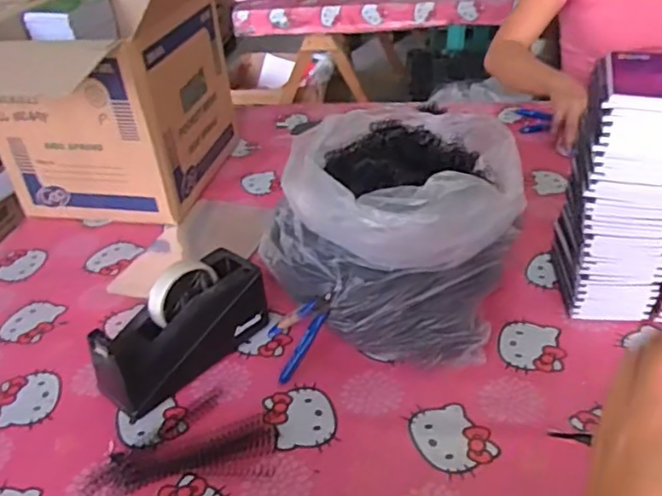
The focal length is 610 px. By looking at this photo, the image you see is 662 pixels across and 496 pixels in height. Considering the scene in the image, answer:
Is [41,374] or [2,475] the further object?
[41,374]

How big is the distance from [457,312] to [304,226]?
0.669 ft

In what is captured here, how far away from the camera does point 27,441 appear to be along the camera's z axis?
655 mm

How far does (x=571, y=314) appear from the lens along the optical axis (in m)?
0.751

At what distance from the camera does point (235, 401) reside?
68.1 cm

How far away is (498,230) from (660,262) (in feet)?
0.592

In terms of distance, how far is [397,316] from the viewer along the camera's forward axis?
0.693 m

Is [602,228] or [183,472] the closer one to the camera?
[183,472]

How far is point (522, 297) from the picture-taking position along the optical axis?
79.0 cm

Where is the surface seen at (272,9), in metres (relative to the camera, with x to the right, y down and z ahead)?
(-0.223, -0.909, 2.314)

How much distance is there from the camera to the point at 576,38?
1.354m

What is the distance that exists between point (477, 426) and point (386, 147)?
349 mm

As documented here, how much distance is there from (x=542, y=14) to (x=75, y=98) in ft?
3.155

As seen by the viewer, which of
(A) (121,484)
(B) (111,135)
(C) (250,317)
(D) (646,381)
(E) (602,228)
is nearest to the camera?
(D) (646,381)

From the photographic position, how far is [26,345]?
0.802 metres

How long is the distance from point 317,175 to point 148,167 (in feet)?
1.309

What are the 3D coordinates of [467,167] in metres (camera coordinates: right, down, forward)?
(0.180, -0.106, 0.802)

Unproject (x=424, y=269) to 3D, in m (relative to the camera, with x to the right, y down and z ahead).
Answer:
(0.108, 0.025, 0.700)

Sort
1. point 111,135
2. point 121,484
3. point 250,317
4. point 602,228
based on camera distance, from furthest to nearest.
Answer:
point 111,135 → point 250,317 → point 602,228 → point 121,484

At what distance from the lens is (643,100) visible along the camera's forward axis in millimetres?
580

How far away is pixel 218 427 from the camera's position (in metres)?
0.654

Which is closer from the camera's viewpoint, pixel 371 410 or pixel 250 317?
pixel 371 410

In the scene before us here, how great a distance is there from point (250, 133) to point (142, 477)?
0.893 m
